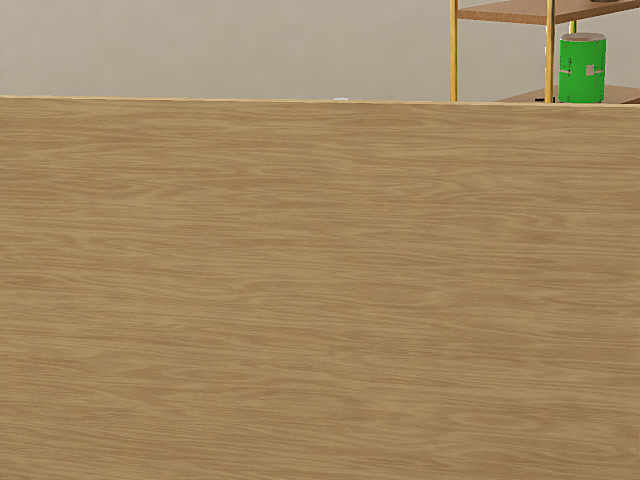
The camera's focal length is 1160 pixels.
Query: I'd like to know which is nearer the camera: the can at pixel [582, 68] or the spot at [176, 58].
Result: can at pixel [582, 68]
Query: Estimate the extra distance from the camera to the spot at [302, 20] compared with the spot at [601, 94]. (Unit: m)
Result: 3.56
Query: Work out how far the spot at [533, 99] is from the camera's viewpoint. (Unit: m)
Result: 1.96
